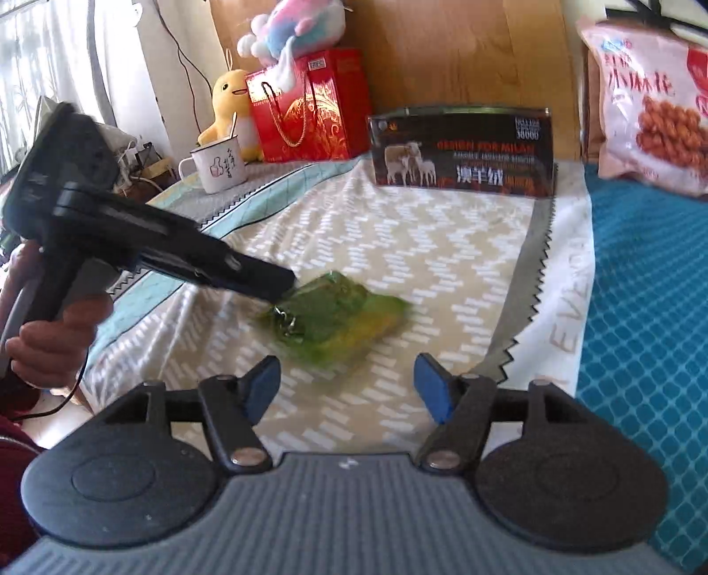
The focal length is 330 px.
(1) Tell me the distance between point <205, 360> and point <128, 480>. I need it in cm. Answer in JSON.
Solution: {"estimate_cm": 16.5}
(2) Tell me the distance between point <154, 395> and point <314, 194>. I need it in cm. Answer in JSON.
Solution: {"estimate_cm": 35.0}
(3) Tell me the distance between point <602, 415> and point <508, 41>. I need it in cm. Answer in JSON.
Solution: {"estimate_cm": 49.6}
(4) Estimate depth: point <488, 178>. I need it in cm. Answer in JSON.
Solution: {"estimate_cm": 30.2}
